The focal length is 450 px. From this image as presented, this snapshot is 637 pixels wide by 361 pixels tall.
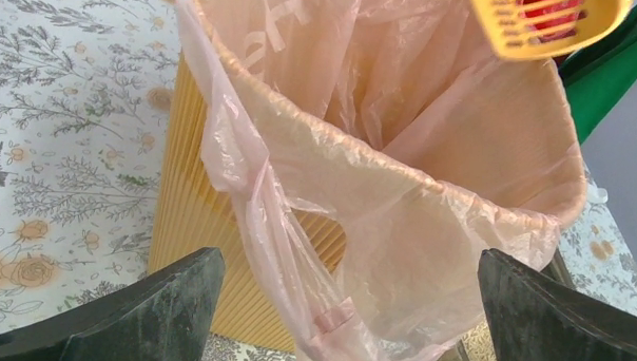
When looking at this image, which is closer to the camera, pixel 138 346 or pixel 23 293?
pixel 138 346

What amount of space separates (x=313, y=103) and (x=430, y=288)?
0.230 meters

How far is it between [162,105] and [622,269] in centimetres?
81.2

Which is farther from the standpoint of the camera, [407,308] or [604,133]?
[604,133]

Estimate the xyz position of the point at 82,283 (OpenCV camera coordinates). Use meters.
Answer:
(-0.199, 0.088, 0.398)

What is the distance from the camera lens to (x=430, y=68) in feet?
1.276

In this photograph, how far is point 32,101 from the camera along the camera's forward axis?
0.480m

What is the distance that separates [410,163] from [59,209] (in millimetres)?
321

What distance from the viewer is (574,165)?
267mm

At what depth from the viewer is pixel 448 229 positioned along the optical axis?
20.0 centimetres

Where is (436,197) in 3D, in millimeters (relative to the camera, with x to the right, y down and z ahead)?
(52, 8, 195)

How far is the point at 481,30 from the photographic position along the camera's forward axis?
0.359m

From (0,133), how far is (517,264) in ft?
1.587

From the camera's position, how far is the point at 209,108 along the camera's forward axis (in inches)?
6.97

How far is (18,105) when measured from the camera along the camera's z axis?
1.550ft

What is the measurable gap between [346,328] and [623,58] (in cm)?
42.1

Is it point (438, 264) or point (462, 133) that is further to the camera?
point (462, 133)

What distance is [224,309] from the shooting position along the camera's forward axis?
14.46 inches

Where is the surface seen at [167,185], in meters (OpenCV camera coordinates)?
(-0.094, 0.003, 0.292)

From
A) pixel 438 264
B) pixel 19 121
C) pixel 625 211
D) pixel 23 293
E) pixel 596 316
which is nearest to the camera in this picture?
pixel 596 316

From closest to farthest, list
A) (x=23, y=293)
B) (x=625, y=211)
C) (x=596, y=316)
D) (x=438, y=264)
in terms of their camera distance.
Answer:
(x=596, y=316) → (x=438, y=264) → (x=23, y=293) → (x=625, y=211)

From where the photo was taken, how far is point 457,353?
417 millimetres

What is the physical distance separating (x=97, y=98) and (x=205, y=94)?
39.1cm
